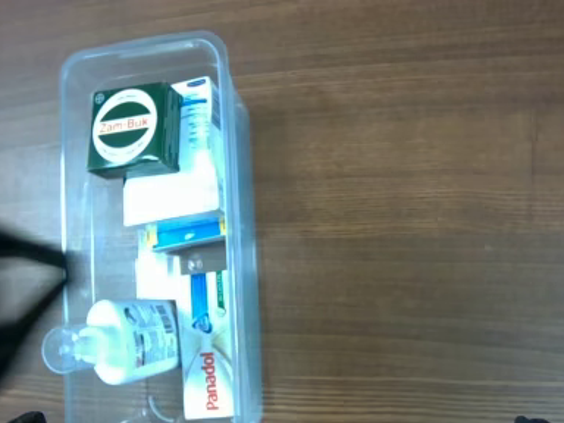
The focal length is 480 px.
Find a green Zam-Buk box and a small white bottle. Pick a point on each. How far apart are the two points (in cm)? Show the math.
Green Zam-Buk box: at (135, 116), depth ≈ 34.3 cm
Small white bottle: at (125, 344), depth ≈ 33.5 cm
Offset in the image plane ≈ 16.3 cm
Depth offset = 34.3 - 33.5 = 0.8 cm
Total distance = √(offset in the image plane² + depth offset²) = √(16.3² + 0.8²) = 16.3 cm
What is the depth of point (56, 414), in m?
0.450
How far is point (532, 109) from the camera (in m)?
0.391
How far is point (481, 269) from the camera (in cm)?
38.9
